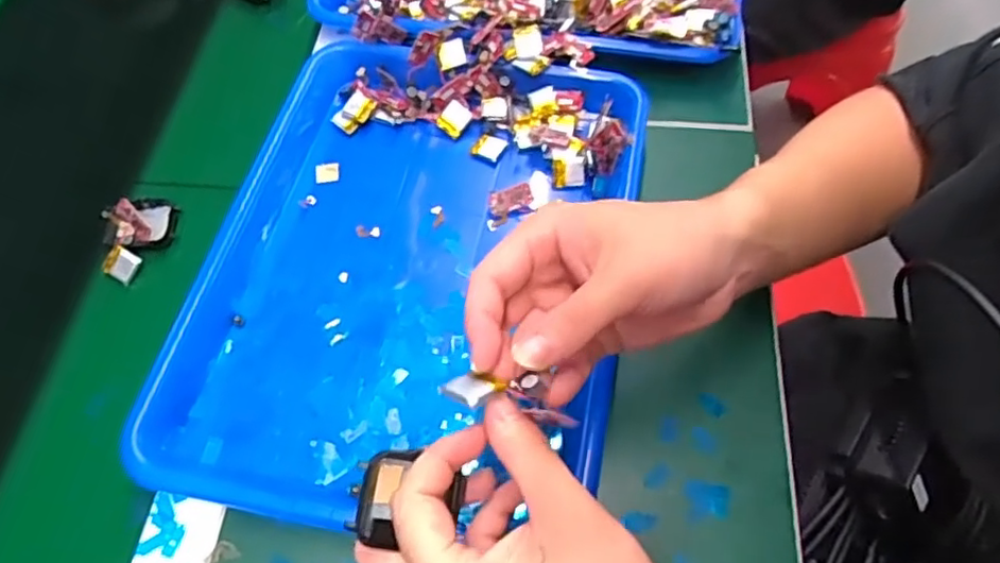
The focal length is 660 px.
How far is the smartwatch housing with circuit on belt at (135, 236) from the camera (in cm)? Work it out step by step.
Endpoints: (126, 196), (126, 286)
Actual size ≈ 6.1 cm
Size in pixels = 286 - 196 = 90 px
Depth = focal length · actual size / size in pixels = 660 · 6.1 / 90 = 44.7 cm
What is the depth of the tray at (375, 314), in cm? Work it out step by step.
Endpoints: (517, 72), (289, 522)
Actual size ≈ 31.8 cm
Size in pixels = √((517 - 289)² + (522 - 72)²) = 504 px
Depth = focal length · actual size / size in pixels = 660 · 31.8 / 504 = 41.6 cm
